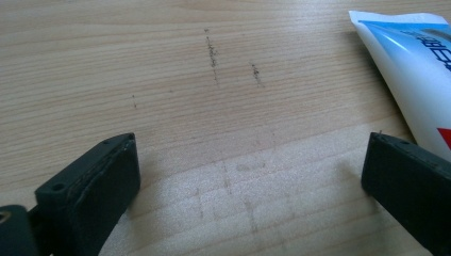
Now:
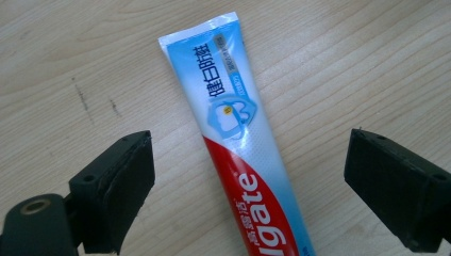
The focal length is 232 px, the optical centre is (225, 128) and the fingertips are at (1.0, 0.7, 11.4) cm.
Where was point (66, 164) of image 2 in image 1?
[153, 127]
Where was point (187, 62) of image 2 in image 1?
[403, 37]
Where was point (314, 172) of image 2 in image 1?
out of view
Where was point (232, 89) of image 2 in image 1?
out of view
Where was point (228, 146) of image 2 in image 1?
out of view
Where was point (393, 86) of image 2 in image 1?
out of view
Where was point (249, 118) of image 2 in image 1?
out of view
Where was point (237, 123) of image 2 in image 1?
out of view
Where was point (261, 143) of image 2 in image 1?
out of view
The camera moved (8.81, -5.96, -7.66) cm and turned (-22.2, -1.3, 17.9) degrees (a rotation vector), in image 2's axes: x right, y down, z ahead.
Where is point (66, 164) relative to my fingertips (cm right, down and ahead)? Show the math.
Same point in image 1: (153, 127)
Lens distortion: small
Without the rotation = (153, 127) rotated by (22.2, 1.3, -17.9) degrees = (143, 58)
Disparity in y = 58 - 164 = -106 px
Pixels from centre = 58 - 128 = -70 px
Depth = (focal length × move down - pixels from centre × move ahead) / disparity = (232 × (-5.96) - (-70) × (-7.66)) / (-106) = (-1382.72 - 536.2) / (-106) = -1918.92 / (-106) = 18.1 cm
Right of the camera ≈ -12.6 cm
Down from the camera ≈ 2.9 cm
Offset = (right, down, depth) - fingertips = (-12.6, 2.9, 18.1) - (1.0, 0.7, 11.4) = (-13.6, 2.2, 6.7) cm
Between the fingers? no
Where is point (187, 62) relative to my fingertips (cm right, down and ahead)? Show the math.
Same point in image 1: (403, 37)
Lens distortion: small
Without the rotation = (403, 37) rotated by (22.2, 1.3, -17.9) degrees = (410, -177)
Disparity in y = -177 - 62 = -239 px
Pixels from centre = -177 - 128 = -305 px
Depth = (focal length × move down - pixels from centre × move ahead) / disparity = (232 × (-5.96) - (-305) × (-7.66)) / (-239) = (-1382.72 - 2336.3) / (-239) = -3719.02 / (-239) = 15.6 cm
Right of the camera = (x - centre x) × depth / focal length = (187 - 225) × 15.6 / 232 = -2.6 cm
Down from the camera = (y - centre y) × depth / focal length = (62 - 128) × 15.6 / 232 = -4.4 cm
Offset = (right, down, depth) - fingertips = (-2.6, -4.4, 15.6) - (1.0, 0.7, 11.4) = (-3.6, -5.1, 4.2) cm
Between the fingers? no
